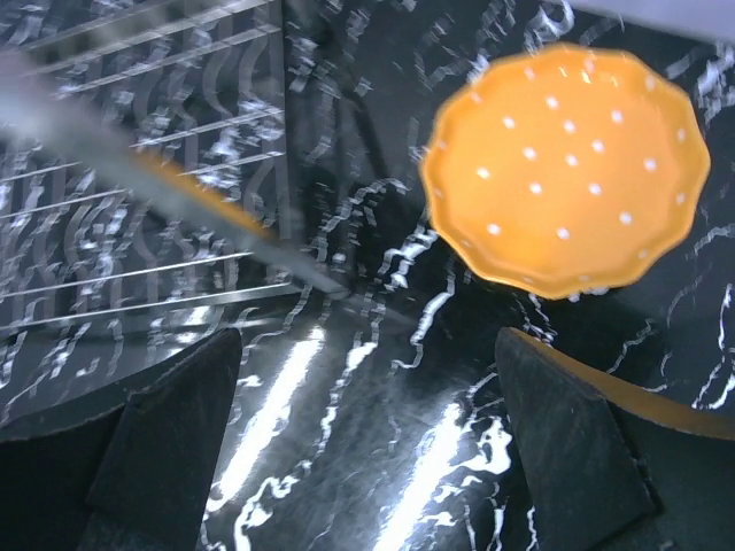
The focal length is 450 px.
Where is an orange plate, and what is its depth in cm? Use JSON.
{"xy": [565, 169], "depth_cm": 33.8}
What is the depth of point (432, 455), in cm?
33.9
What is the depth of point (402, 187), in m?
0.388
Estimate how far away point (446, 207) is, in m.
0.354
